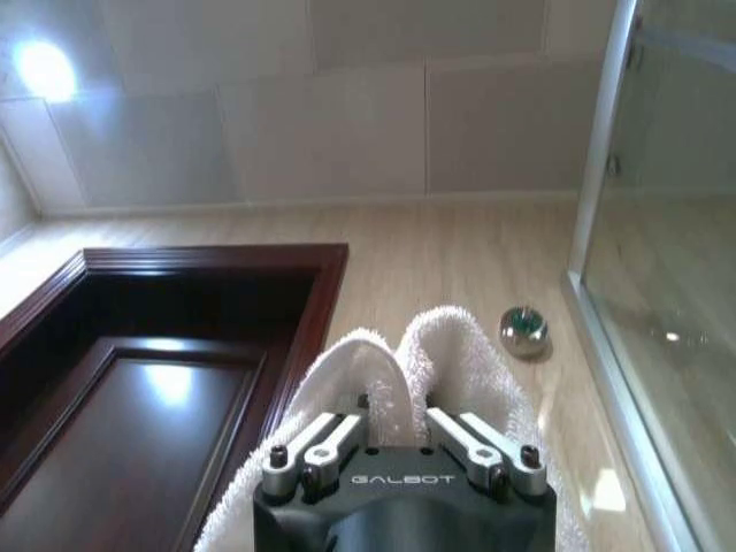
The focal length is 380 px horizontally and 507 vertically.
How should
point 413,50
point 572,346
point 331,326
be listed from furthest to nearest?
1. point 413,50
2. point 331,326
3. point 572,346

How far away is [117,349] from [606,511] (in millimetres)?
1145

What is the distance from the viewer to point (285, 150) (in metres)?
1.145

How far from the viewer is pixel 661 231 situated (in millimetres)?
553

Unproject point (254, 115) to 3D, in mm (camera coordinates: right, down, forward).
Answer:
(-347, -372, 1115)

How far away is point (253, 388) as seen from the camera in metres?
0.882

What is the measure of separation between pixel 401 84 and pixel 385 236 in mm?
310

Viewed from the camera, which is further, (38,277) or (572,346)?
(38,277)

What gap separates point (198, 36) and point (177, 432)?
79.9 cm

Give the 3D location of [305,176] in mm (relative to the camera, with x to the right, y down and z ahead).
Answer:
(-206, -247, 1172)

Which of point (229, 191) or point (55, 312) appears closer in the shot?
point (55, 312)

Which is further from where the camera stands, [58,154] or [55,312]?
[58,154]

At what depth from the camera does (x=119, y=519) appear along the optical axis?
2.266 ft

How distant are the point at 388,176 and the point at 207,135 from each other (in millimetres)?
571

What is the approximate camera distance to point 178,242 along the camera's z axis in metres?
1.166

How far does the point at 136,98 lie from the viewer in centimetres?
115.2

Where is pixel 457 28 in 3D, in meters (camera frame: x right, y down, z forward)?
(0.216, -0.479, 0.940)

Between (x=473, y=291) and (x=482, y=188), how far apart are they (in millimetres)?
350

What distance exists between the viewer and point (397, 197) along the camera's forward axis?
1.157 metres

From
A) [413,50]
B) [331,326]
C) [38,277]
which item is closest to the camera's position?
[331,326]

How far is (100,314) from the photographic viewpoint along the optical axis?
1.090 m

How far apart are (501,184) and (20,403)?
51.42 inches

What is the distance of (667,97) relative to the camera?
528 millimetres
